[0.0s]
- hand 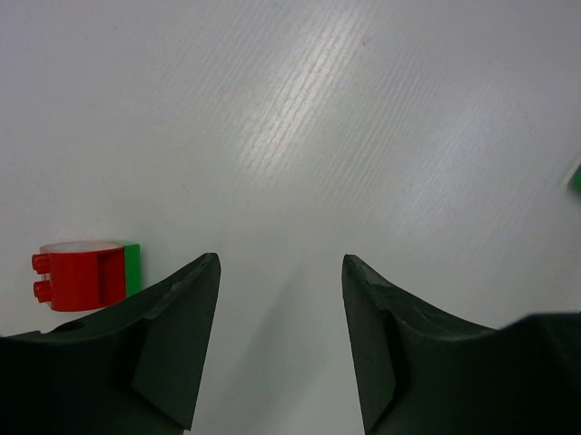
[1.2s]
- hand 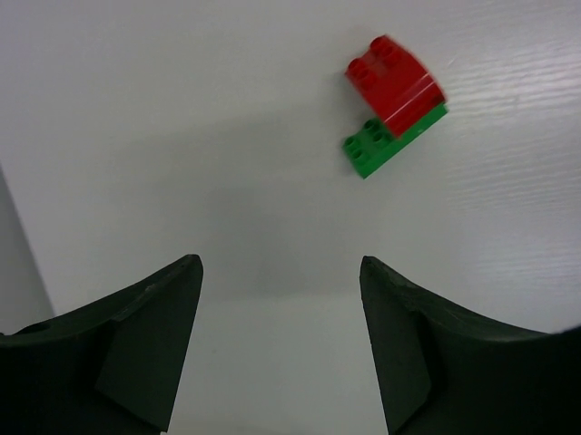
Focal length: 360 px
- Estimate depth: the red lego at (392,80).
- 18.2 cm.
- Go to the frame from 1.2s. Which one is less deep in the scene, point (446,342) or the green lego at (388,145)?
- Point (446,342).
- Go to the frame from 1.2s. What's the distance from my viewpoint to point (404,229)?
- 25.4 cm.
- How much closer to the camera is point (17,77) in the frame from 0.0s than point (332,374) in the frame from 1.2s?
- 7.2 cm.
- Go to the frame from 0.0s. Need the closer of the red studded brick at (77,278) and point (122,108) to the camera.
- The red studded brick at (77,278).
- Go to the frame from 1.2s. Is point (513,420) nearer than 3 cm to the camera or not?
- No.
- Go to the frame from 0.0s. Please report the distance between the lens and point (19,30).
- 22.9 cm.
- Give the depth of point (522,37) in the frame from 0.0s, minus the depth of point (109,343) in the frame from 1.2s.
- 19.0 cm.
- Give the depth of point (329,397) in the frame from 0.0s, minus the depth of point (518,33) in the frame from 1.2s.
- 5.8 cm.
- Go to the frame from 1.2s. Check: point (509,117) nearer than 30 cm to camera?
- Yes.
